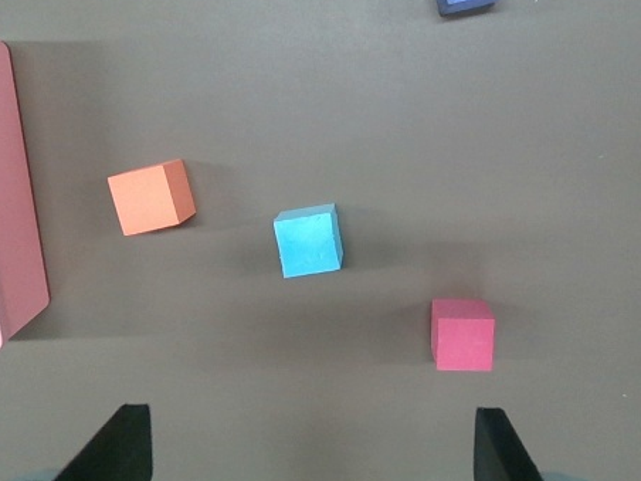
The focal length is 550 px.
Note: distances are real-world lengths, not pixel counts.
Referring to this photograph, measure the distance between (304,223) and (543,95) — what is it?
11.24 inches

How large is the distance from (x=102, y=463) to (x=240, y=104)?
504 millimetres

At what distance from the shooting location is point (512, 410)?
2.131 feet

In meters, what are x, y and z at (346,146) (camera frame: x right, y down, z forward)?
(0.029, -0.102, 0.590)

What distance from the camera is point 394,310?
63.1 cm

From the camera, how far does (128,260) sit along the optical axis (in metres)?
0.64

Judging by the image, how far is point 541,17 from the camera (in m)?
0.54

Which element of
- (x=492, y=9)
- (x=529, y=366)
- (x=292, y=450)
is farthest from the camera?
(x=292, y=450)

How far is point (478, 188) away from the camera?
589 mm

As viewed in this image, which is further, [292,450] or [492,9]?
[292,450]

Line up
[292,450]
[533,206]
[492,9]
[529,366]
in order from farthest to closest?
1. [292,450]
2. [529,366]
3. [533,206]
4. [492,9]

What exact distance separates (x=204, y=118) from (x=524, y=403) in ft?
1.61

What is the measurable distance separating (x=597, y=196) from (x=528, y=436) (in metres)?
0.30

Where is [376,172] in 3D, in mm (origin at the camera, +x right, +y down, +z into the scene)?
(62, -75, 594)

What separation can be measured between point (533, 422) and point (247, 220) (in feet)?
1.35

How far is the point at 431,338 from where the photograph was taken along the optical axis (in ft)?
2.03

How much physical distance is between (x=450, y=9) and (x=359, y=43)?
3.87 inches

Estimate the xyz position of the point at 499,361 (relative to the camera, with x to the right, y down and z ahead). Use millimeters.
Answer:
(209, 140, 635)

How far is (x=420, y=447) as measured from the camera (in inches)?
26.40

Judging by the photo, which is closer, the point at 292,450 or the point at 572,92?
the point at 572,92

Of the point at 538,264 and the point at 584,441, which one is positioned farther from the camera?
the point at 584,441

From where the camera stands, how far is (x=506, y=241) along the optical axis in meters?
0.60

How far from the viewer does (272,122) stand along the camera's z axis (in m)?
0.59
